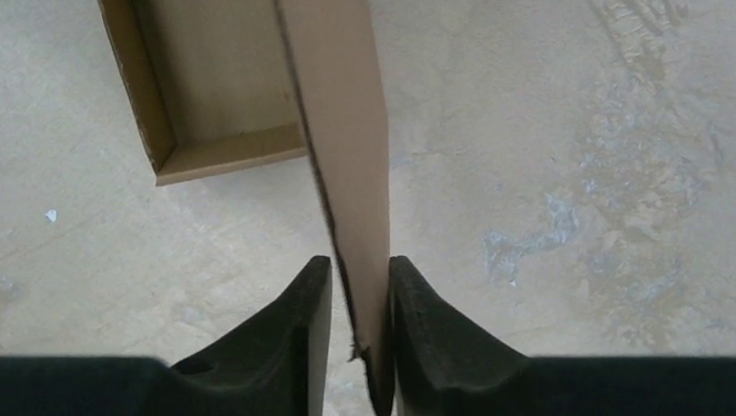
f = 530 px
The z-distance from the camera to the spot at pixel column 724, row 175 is 11.6 inches.
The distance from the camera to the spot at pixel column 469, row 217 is 11.0 inches.
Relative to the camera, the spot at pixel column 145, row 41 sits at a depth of 8.9 inches.
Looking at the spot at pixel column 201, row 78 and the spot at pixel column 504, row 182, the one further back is the spot at pixel column 504, row 182.
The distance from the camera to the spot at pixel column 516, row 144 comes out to 10.6 inches.
